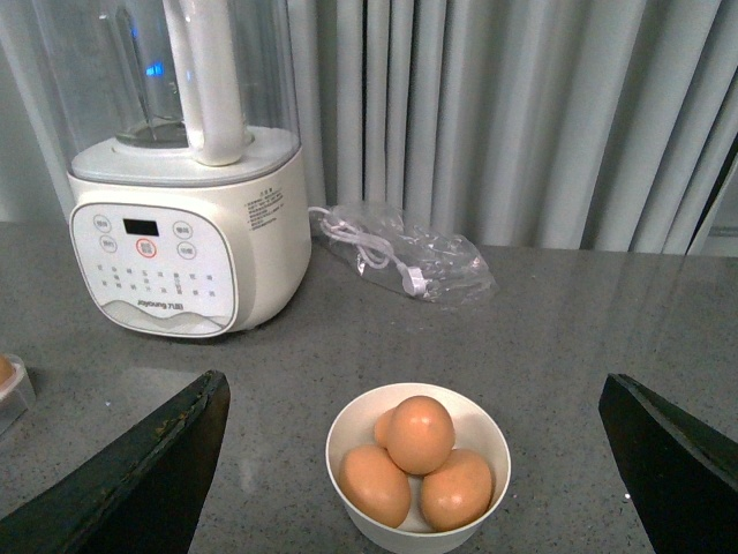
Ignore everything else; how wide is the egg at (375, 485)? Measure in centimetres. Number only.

3

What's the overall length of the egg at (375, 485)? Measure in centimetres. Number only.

5

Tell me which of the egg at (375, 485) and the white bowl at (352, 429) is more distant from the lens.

white bowl

